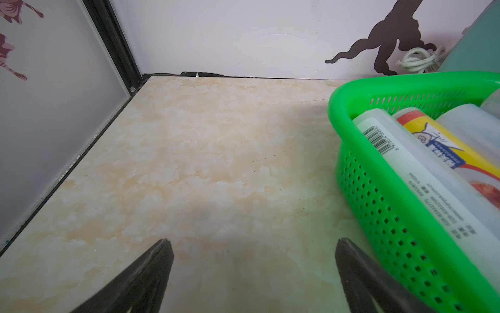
Projected onto the approach axis, the distance from the fingertips to the rolls at x=422, y=173 comes to 3.9 centimetres.
To aim directly at the rolls at x=422, y=173, the end effector must shift, in its own camera frame, up.
The rolls at x=422, y=173 lies to the gripper's right.
